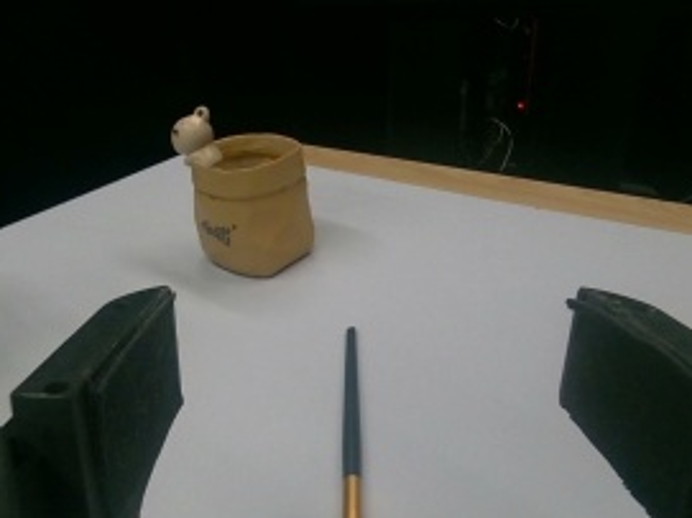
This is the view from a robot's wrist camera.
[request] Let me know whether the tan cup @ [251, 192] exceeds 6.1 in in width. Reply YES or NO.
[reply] NO
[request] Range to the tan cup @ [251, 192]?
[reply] I'd estimate 34.2 cm.
